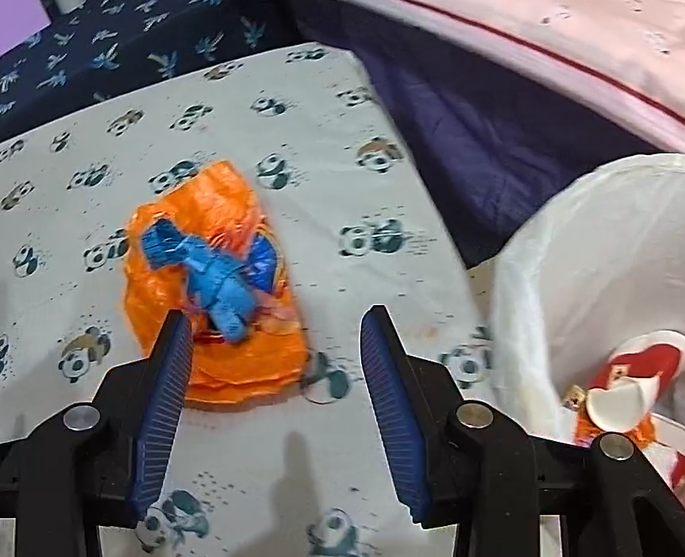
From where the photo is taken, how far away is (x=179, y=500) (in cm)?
19.4

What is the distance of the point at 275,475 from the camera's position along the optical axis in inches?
7.77

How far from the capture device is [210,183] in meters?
0.28

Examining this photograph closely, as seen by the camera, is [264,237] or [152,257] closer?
[152,257]

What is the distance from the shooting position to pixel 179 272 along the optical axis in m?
0.23

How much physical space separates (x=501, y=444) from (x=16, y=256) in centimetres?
34.9

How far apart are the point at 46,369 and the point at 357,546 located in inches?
7.61

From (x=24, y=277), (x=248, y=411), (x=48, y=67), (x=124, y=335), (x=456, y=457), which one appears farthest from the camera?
(x=48, y=67)

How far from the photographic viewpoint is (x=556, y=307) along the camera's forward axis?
12.34 inches

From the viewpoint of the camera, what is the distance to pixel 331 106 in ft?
1.15

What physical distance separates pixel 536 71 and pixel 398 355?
0.30m

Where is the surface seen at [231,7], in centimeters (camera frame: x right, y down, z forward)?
(-16.4, -41.2, 65.9)

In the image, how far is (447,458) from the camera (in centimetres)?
7.9

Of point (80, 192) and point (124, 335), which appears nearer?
point (124, 335)

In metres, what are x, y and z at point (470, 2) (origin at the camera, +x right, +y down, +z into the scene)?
(0.111, -0.216, 0.345)

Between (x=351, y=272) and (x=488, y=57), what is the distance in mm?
220

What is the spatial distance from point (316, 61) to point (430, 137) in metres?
0.35

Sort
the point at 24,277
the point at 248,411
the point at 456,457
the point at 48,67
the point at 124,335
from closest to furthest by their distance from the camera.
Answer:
1. the point at 456,457
2. the point at 248,411
3. the point at 124,335
4. the point at 24,277
5. the point at 48,67

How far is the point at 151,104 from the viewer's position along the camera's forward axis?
1.288 feet

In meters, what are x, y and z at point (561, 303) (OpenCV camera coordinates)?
(0.150, 0.021, 0.314)

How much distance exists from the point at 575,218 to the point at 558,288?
0.06 meters

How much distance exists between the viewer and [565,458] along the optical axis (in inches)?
3.17

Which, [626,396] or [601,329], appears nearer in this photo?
[626,396]
